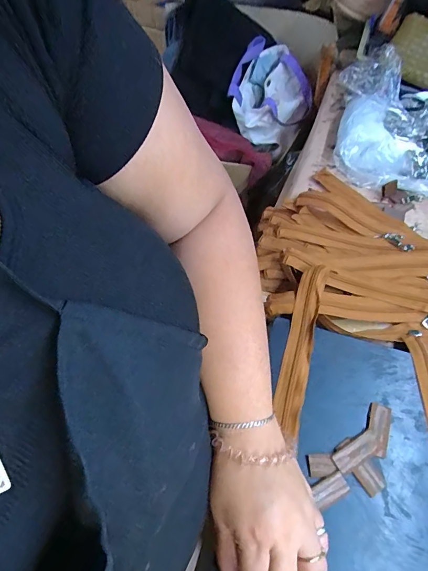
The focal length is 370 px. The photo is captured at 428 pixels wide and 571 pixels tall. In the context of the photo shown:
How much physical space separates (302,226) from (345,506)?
0.330 metres

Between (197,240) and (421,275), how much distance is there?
0.314 metres

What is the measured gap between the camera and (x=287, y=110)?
78.0 cm

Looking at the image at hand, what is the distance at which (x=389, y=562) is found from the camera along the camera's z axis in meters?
0.314

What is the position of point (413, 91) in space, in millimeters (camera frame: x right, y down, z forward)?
(315, -307, 586)

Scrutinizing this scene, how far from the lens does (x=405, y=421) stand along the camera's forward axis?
37.3 cm

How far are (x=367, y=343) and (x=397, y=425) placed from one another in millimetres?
88

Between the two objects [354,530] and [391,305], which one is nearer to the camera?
[354,530]

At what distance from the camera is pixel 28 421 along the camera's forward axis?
0.169 metres

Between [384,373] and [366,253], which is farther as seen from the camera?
[366,253]

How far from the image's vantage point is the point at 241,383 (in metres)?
0.321

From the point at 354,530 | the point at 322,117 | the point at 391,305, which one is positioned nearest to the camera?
the point at 354,530

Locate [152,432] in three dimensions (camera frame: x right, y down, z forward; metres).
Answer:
(-0.034, 0.080, 0.202)

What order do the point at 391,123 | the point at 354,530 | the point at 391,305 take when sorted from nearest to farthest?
the point at 354,530, the point at 391,305, the point at 391,123

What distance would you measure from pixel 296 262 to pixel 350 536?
278 millimetres

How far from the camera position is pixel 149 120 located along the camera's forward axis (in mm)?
227

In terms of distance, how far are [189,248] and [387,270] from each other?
0.946 feet

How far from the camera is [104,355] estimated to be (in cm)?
18.4

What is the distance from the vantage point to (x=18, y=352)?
0.168m

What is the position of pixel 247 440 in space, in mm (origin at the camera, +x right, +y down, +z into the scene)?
(29, 131, 313)

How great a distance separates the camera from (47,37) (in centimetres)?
17.4

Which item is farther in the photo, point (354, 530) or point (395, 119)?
point (395, 119)

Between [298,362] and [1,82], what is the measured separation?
34.9 cm
